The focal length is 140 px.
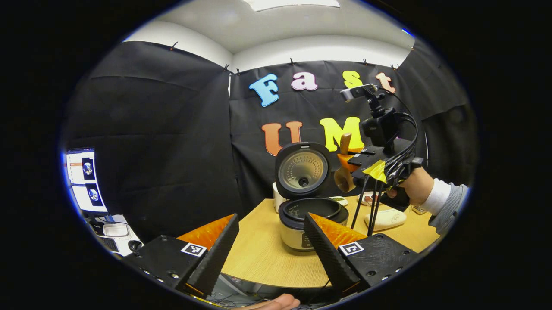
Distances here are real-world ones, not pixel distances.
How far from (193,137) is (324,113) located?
1005 mm

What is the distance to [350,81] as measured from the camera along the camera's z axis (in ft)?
3.04

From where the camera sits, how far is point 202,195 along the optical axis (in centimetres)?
81.9

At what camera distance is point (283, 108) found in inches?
42.75

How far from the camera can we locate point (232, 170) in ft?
3.56

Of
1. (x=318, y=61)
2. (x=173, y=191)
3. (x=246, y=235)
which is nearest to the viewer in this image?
(x=246, y=235)

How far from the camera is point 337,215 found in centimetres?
34.6

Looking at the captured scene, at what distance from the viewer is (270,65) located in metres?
1.08

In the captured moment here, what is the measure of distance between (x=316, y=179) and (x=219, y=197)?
2.501 ft

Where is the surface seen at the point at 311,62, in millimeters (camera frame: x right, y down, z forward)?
(350, -1026, 985)

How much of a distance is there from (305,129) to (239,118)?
0.57 metres

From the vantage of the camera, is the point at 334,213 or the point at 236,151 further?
the point at 236,151

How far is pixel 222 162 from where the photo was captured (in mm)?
1008

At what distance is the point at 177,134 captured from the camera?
0.67 meters

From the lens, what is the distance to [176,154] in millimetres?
671

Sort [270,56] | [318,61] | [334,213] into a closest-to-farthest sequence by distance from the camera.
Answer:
[334,213]
[318,61]
[270,56]

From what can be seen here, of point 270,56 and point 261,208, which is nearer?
point 261,208

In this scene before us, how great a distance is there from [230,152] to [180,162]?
0.45 meters

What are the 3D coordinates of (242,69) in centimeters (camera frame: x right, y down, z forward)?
(-34.6, -105.9, 115.7)

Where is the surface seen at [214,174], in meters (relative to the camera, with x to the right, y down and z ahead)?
(-0.446, 0.148, 0.928)

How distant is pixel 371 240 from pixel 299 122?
1089mm

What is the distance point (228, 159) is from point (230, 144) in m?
0.15

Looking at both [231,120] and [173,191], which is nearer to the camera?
[173,191]
